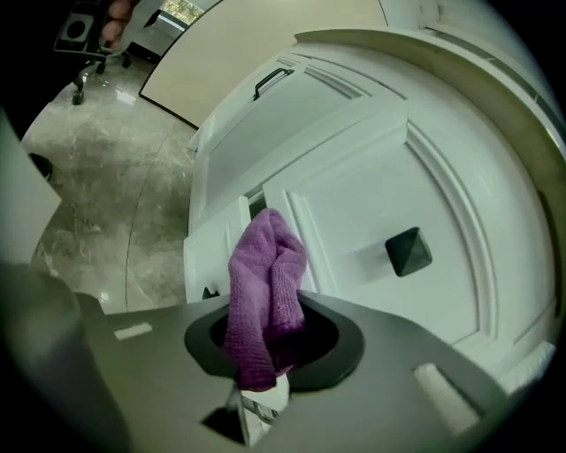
Q1. Quick one: depth of the cabinet at x=371, y=178?
A1. About 4.3 inches.

Q2. Please compute the straight-line distance between pixel x=317, y=211 and the cabinet at x=371, y=178.
A2. About 2.5 inches.

Q3. Depth of pixel x=281, y=162 from the viewer?
A3. About 6.7 inches.

Q4. what is distance of pixel x=377, y=123 to the camera
A4. About 4.2 inches.

Q5. Give me the direct distance from pixel x=324, y=143 to pixel x=377, y=123.
A5. About 2.6 inches.

Q6. Estimate, in the real 3D scene, the distance from pixel x=320, y=165 to pixel x=343, y=152.
A6. About 1.1 inches.

Q7. Judging from the image, how far is pixel x=381, y=128 from pixel x=281, y=162?
A7. About 5.0 inches.

